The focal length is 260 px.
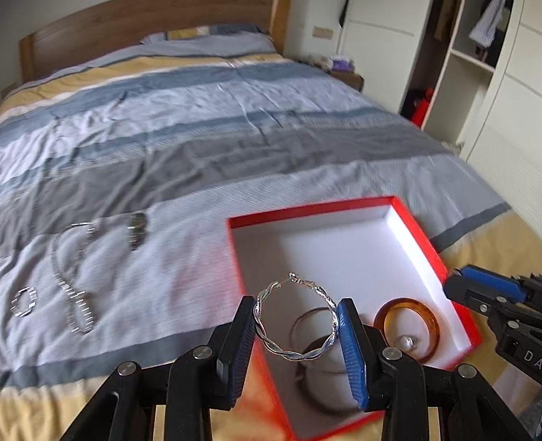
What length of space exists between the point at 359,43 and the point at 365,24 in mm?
161

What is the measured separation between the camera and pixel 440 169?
440 mm

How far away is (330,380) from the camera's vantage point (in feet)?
0.590

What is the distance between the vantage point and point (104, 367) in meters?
0.163

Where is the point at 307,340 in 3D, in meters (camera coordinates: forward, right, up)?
(0.205, 0.030, -0.104)

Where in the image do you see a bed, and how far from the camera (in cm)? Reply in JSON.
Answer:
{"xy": [191, 129], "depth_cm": 47.7}

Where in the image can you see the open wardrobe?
(475,37)

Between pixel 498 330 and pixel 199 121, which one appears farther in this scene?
pixel 199 121

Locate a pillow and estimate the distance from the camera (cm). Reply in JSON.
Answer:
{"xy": [225, 29], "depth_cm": 123.1}

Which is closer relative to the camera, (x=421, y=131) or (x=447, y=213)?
(x=447, y=213)

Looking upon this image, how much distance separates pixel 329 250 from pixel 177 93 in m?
0.662

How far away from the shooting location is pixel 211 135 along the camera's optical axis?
1.506ft

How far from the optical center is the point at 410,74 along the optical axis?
1.172 metres

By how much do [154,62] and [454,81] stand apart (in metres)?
1.616

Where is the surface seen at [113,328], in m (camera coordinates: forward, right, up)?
(0.193, -0.151, -0.096)

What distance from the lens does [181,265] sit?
9.87 inches

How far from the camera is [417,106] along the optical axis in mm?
1329

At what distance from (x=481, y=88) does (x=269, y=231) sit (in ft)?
6.119

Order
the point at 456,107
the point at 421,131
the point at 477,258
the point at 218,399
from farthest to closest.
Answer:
the point at 456,107
the point at 421,131
the point at 477,258
the point at 218,399

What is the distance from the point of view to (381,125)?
1.879ft
